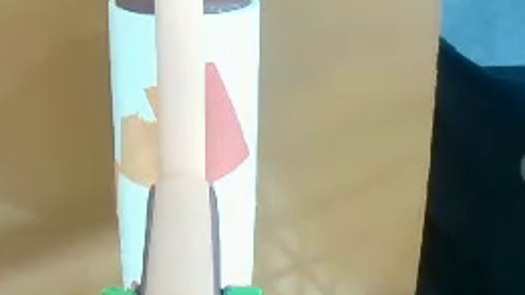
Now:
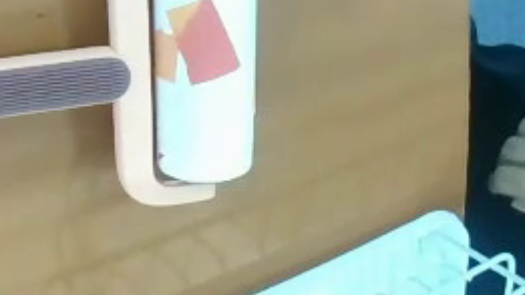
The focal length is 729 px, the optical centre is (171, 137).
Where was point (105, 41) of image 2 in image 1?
moved
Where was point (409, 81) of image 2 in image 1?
[363, 167]
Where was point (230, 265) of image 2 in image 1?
out of view
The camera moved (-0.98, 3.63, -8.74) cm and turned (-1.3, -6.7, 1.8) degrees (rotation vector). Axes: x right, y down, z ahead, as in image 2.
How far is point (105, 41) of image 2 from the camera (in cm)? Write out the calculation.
Same point in image 1: it moved, so can't triangulate
Estimated depth ≈ 32.9 cm
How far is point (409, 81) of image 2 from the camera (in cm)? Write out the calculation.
Same point in image 1: (363, 167)
Lens distortion: too large to triangulate
Estimated depth ≈ 41.3 cm
